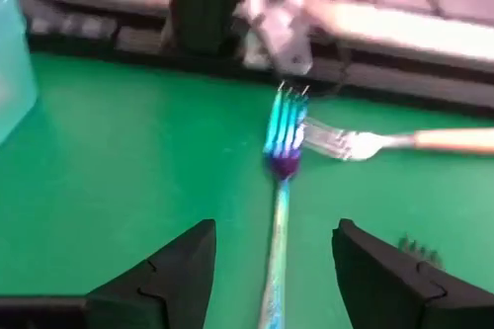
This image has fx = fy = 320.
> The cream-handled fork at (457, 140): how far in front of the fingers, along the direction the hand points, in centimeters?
15 centimeters from the fingertips.
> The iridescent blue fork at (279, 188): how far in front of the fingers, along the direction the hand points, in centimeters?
9 centimeters from the fingertips.
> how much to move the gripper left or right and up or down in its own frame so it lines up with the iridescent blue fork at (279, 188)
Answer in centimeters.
Shift 1 centimeter to the right and 2 centimeters down.
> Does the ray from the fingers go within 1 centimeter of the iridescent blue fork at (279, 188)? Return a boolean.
false
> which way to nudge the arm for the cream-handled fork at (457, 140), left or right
right
